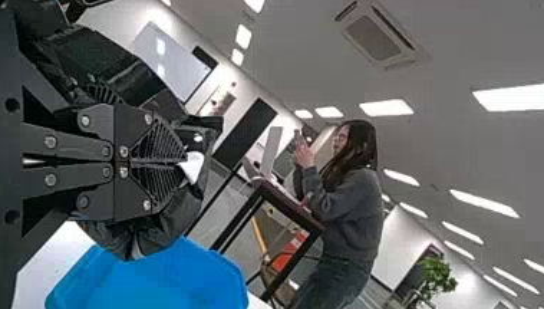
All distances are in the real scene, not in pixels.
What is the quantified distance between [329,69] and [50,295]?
14.840 feet

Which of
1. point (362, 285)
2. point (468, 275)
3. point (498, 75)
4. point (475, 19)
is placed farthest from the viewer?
point (468, 275)

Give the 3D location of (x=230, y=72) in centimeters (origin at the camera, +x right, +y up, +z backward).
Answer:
(-94.0, 185.7, -713.5)

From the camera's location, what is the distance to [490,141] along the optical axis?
10.813ft

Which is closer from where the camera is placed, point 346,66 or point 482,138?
point 482,138

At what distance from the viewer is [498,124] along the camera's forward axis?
2.966 meters

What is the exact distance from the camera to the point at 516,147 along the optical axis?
10.125 feet

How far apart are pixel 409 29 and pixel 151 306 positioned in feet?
9.742

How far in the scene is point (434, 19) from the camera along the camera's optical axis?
95.72 inches

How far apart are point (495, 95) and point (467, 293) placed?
5.837 m

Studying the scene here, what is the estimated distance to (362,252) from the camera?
4.523 ft

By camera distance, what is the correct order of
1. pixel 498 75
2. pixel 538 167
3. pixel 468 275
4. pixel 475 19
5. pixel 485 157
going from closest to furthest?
pixel 475 19 → pixel 498 75 → pixel 538 167 → pixel 485 157 → pixel 468 275

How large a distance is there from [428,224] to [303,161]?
263.99 inches

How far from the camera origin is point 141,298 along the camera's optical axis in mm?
480

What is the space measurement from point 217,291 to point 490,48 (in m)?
2.681

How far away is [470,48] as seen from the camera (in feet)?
7.997

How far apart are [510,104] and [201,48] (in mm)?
5958

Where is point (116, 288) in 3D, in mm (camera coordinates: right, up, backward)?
(-228, -197, -460)

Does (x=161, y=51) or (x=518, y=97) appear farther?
(x=161, y=51)

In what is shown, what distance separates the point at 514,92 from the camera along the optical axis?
239.9 centimetres

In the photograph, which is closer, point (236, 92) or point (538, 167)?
point (538, 167)

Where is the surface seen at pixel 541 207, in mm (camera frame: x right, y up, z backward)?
(3311, -652, -3665)

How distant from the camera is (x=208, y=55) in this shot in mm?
6954
